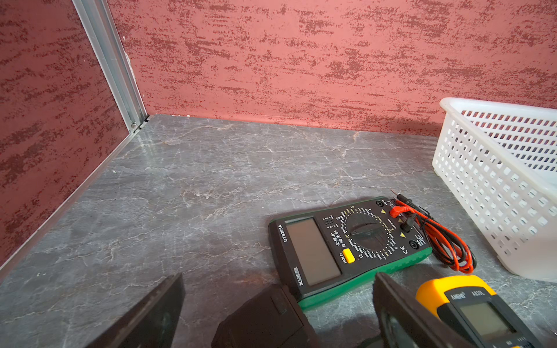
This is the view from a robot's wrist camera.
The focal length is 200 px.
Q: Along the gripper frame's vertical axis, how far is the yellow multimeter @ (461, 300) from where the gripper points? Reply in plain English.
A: For the arm to point straight at the yellow multimeter @ (461, 300), its up/down shift in the end effector's frame is 0.078 m down.
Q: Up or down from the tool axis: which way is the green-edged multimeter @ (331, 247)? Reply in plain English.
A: To aim directly at the green-edged multimeter @ (331, 247), the end effector must shift, in its own frame, down.
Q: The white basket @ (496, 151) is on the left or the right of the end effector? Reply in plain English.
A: With the gripper as reference, the white basket sits to the right.
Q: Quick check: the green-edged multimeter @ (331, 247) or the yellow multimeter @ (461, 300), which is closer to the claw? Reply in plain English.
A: In the comparison of the green-edged multimeter @ (331, 247) and the yellow multimeter @ (461, 300), the gripper's nearest is the green-edged multimeter.
